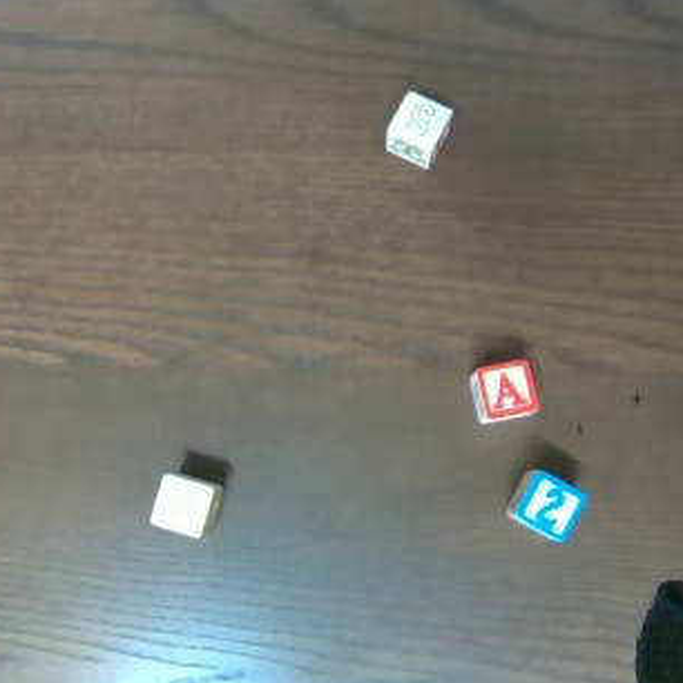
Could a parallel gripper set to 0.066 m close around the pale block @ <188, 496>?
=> yes
